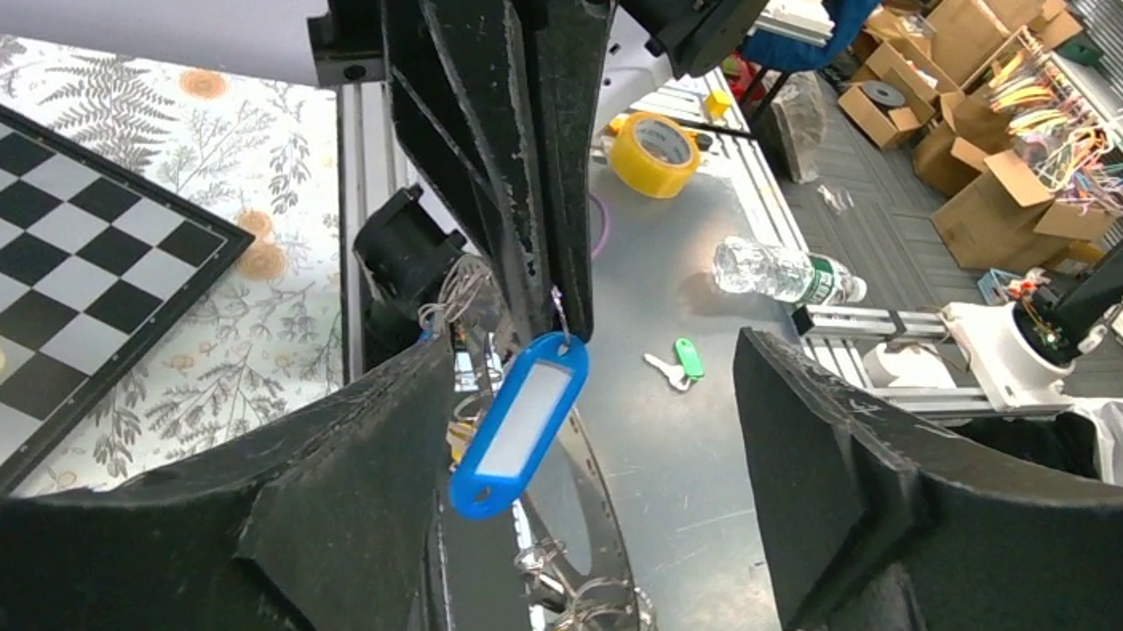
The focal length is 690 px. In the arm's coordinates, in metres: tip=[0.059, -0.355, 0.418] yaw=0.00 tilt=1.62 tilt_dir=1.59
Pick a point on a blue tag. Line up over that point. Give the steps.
Blue tag: at (550, 371)
Spot straight below the gripper: (568, 378)
Gap right in the picture ~ -0.005 m
Gap up in the picture ~ 0.001 m
Picture right, in the arm's axes = (cos(yaw), sin(yaw)) = (cos(0.00), sin(0.00)) = (1.000, 0.000)
Picture up, in the arm's axes = (-sin(yaw), cos(yaw)) = (0.000, 1.000)
Move = gap right * picture right + gap up * picture up = -0.005 * (1.000, 0.000) + 0.001 * (0.000, 1.000) = (-0.005, 0.001) m
New position = tip + move = (0.059, -0.355) + (-0.005, 0.001) = (0.054, -0.354) m
Length of the move = sqrt((-0.005)**2 + 0.001**2) = 0.005 m
Lined up before moving (within 0.02 m)? 0.005 < 0.02, so yes
